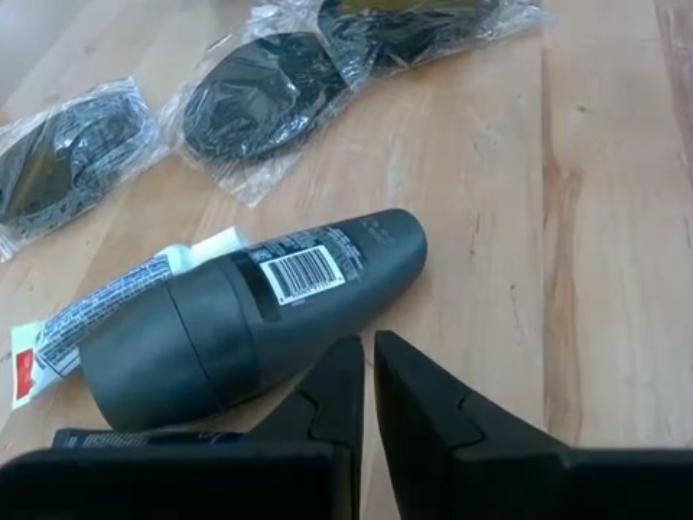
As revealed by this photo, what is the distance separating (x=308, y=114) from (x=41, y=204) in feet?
0.452

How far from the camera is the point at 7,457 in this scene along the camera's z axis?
0.523ft

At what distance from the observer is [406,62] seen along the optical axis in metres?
0.231

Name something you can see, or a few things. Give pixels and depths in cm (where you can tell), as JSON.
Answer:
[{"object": "whitish tube", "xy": [101, 312]}, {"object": "barcode", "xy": [303, 273], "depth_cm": 14.2}]

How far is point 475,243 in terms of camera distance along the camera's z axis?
173 millimetres

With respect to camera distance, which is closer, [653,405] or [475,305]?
[653,405]

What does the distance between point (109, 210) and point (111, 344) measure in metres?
0.118

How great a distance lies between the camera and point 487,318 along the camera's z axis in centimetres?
15.6

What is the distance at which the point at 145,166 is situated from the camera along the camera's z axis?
0.229 meters

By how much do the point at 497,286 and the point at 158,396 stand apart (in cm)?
11.3

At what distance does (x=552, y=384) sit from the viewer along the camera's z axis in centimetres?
14.1

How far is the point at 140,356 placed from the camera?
125 mm

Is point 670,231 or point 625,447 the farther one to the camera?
point 670,231

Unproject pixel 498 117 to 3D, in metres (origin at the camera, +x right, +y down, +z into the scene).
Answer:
(0.065, -0.061, 0.205)

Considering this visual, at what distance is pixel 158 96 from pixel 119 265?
0.392 ft

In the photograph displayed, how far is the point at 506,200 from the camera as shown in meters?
0.180

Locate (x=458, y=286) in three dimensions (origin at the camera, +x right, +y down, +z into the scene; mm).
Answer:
(38, 9, 164)

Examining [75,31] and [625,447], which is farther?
[75,31]
